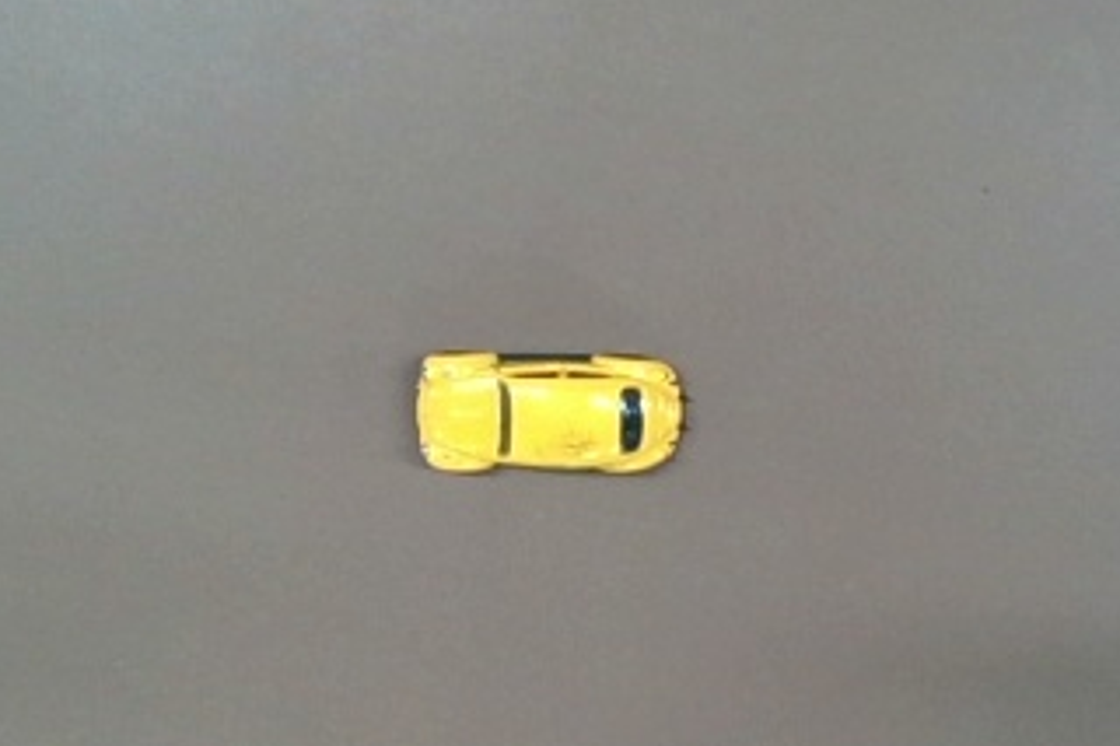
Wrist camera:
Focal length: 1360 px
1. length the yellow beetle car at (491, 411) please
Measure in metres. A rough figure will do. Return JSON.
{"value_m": 0.10}
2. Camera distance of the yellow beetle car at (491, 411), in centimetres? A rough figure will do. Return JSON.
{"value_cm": 53}
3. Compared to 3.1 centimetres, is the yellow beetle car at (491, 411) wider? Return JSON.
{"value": true}
